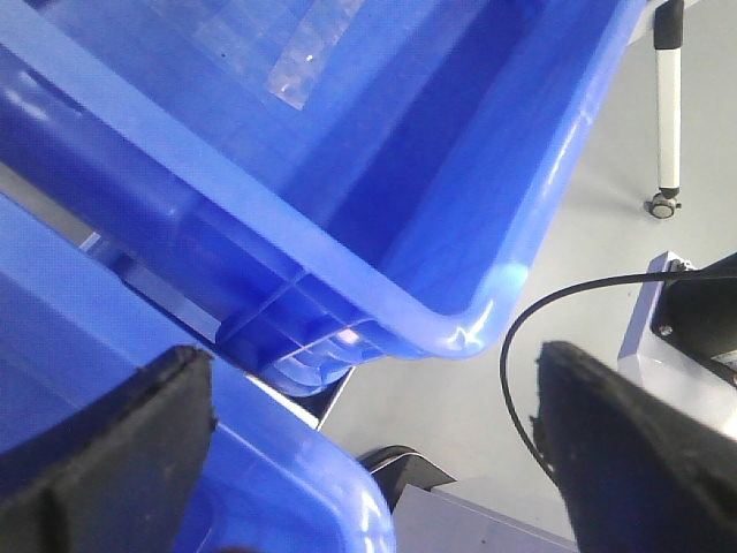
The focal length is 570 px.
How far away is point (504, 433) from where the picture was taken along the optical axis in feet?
4.38

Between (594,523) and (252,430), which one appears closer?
(594,523)

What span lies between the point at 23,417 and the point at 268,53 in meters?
0.27

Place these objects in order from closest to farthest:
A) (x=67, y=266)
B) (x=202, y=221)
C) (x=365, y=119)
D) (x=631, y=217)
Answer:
1. (x=67, y=266)
2. (x=202, y=221)
3. (x=365, y=119)
4. (x=631, y=217)

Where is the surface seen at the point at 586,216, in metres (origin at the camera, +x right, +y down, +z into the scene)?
(0.653, -0.113, 1.712)

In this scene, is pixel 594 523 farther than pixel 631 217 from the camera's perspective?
No

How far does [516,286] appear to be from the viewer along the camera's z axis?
0.690ft

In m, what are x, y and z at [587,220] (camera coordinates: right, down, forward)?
(0.654, -0.099, 1.706)

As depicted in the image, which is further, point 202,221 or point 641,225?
point 641,225

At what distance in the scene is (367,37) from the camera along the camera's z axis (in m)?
0.44

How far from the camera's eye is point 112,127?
16.2 centimetres

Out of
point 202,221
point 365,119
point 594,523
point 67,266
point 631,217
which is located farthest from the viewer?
point 631,217

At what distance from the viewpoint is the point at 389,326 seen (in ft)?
0.59

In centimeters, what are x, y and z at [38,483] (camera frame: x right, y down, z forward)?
(-3.7, 2.6, 6.5)

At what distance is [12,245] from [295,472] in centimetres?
9.8

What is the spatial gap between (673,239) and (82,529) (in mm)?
1976

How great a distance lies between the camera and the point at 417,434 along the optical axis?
4.154 ft

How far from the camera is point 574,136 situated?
253mm

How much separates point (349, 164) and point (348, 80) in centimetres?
7.0

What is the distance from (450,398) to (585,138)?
3.749 feet

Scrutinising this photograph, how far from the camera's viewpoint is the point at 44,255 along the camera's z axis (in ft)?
0.49

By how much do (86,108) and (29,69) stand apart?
0.076 feet

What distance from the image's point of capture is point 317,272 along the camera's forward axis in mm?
171
